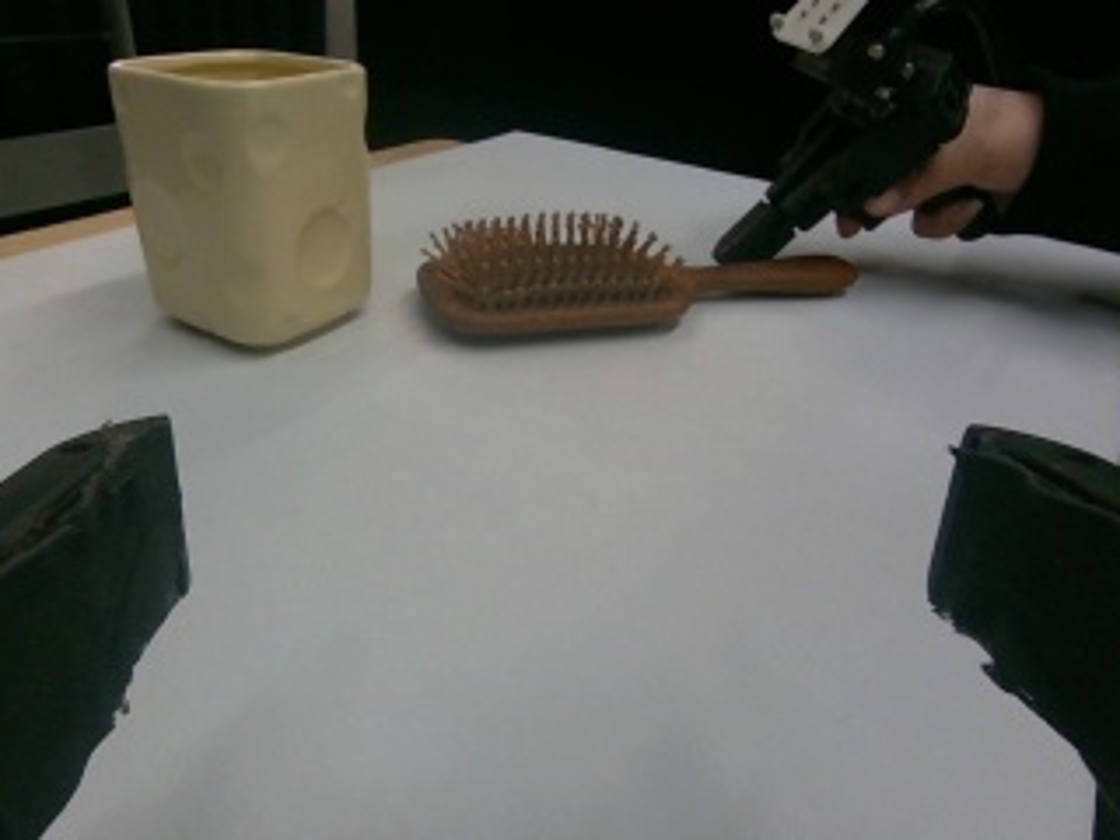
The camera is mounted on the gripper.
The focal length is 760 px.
**Question:** If the cup and the handle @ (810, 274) were lined up directly in front of the lens without changing how far each is from it, which would be at least partly hidden, the handle or the cup?
A. the cup B. the handle
**Answer:** B.

**Question:** Moving straight from the camera at a steady speed, which of the handle or the cup would be reached sooner?
A. the cup B. the handle
**Answer:** A.

**Question:** To get the cup sliding away from the wooden hairbrush, which side of it do I hit, right or left, camera view?
A. left B. right
**Answer:** B.

**Question:** Once the photo is flipped left to right, which side of the frame holds the handle, right or left?
A. left B. right
**Answer:** A.

**Question:** From the camera's view, is it untrue that the handle is not to the right of the wooden hairbrush?
A. yes B. no
**Answer:** A.

**Question:** In standard image coordinates, where y grows downward, which of the cup or the wooden hairbrush has the smaller y value?
A. the cup B. the wooden hairbrush
**Answer:** A.

